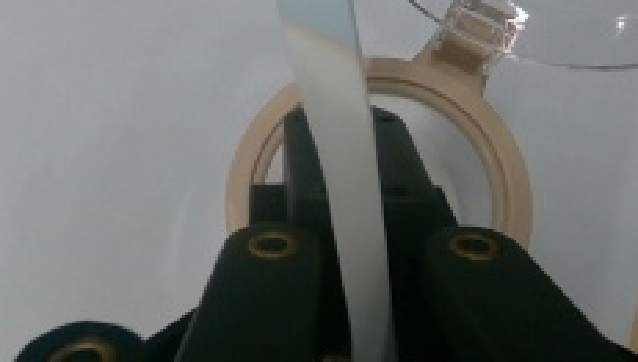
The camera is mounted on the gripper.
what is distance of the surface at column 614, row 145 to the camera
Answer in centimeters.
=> Approximately 25.1 cm.
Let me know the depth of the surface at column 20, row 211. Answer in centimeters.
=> Approximately 25.4 cm.
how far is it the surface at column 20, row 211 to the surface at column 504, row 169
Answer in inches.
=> Approximately 8.0 in.
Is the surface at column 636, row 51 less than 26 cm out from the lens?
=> Yes.
